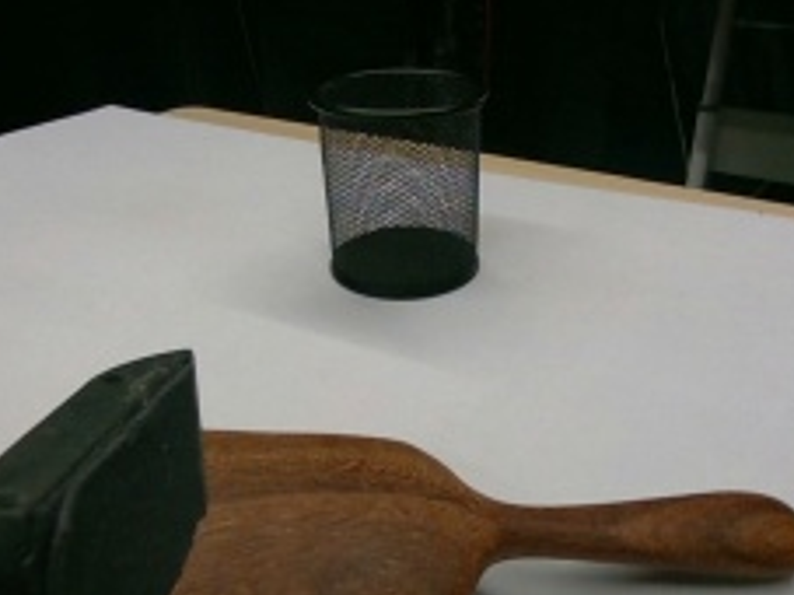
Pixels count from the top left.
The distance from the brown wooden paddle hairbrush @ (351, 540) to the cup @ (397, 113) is 21.2 centimeters.
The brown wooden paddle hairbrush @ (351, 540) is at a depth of 19.8 centimeters.
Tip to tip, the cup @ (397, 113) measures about 12.7 centimeters.
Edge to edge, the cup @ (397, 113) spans 7.5 centimeters.
